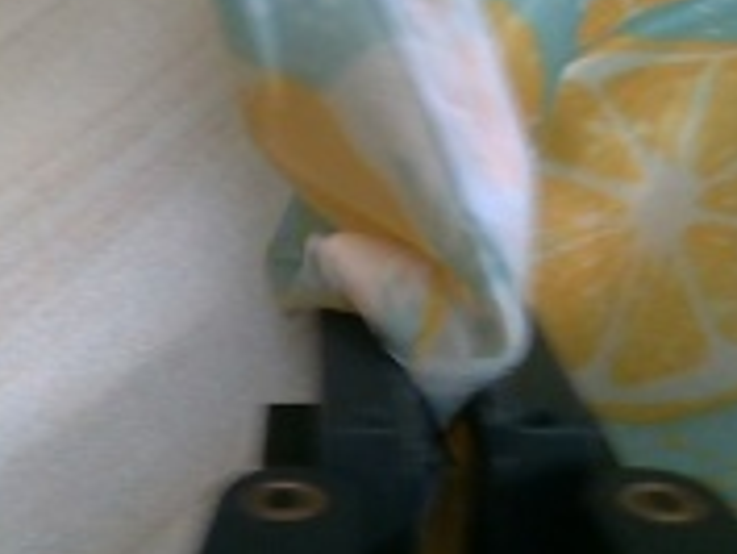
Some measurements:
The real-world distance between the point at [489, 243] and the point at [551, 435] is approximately 19 mm.
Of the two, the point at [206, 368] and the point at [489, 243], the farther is the point at [206, 368].
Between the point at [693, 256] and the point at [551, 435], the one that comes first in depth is the point at [551, 435].
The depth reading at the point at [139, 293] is 112 mm.
